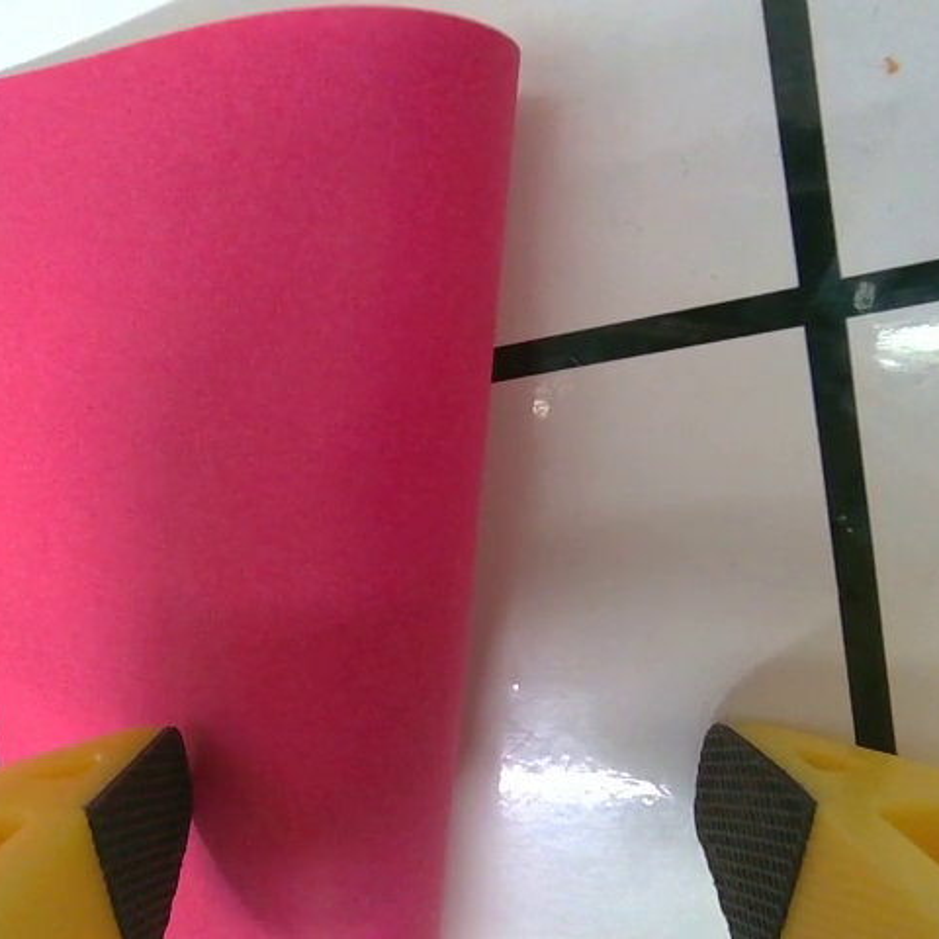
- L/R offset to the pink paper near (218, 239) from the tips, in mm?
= 24 left
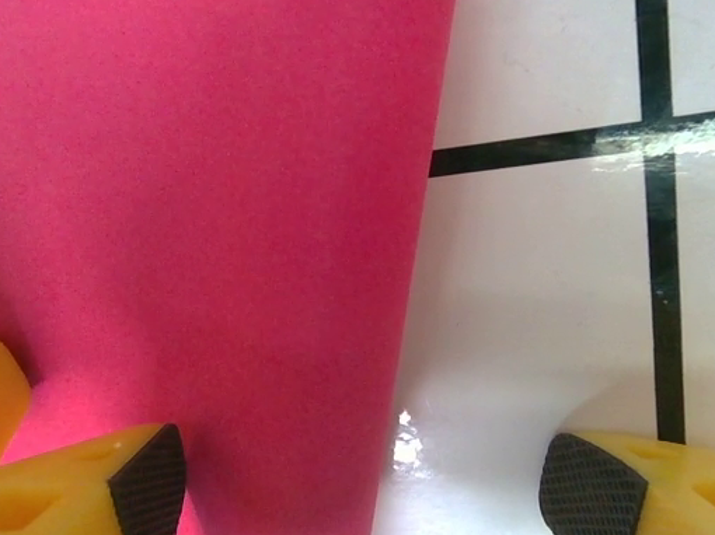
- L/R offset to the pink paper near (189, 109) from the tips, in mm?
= 28 left
